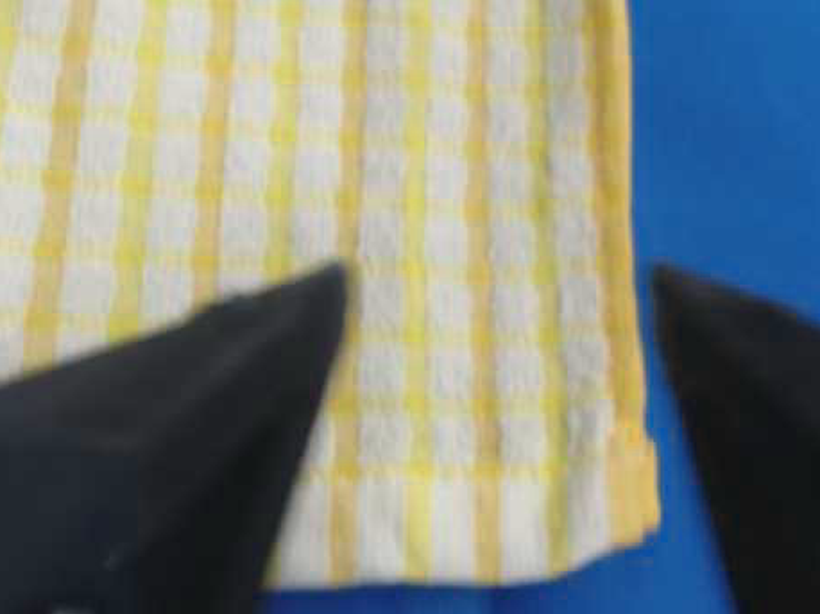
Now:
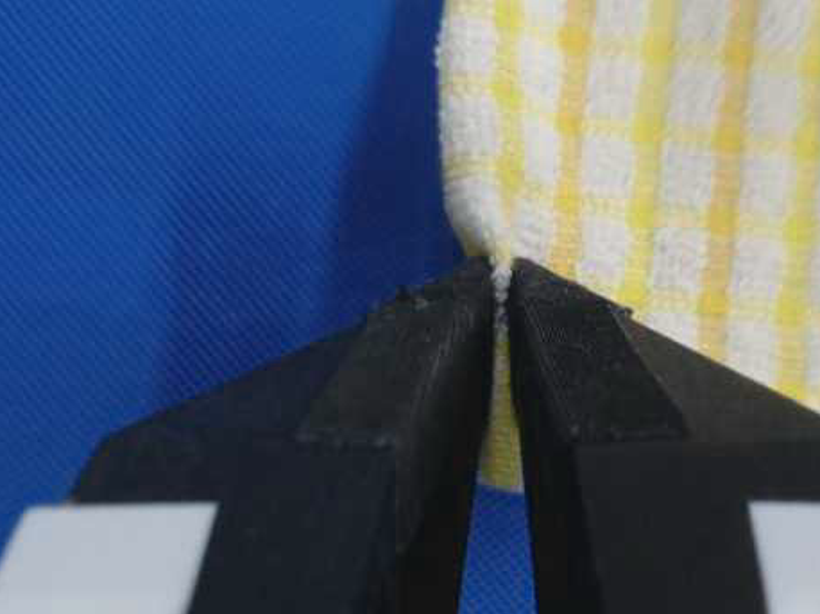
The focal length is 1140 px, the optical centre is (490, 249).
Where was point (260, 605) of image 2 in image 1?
on the gripper
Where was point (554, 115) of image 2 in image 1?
[33, 238]
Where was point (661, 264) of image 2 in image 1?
hidden
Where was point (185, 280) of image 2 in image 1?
out of view
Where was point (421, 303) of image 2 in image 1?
on the gripper
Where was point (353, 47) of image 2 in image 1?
out of view
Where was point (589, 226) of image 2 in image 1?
[69, 331]
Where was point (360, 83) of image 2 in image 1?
out of view
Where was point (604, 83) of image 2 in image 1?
[83, 212]
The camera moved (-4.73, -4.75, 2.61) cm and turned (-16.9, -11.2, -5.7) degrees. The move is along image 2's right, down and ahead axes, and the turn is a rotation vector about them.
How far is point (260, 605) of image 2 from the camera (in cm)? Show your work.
Same point in image 1: it moves with the camera, so can't triangulate
Depth: about 6.7 cm
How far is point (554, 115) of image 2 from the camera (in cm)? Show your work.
Same point in image 1: (33, 238)
Lens distortion: small
Corrected for the turn = (33, 238) rotated by (16.9, 11.2, 5.7) degrees = (280, -134)
Shift in x = 280 - 554 = -274 px
Pixels from centre = 280 - 490 = -210 px
Depth = (focal length * move right - pixels from centre * move ahead) / shift = (1140 * (-4.73) - (-210) * 2.61) / (-274) = (-5392.2 - (-548.1)) / (-274) = -4844.1 / (-274) = 17.7 cm
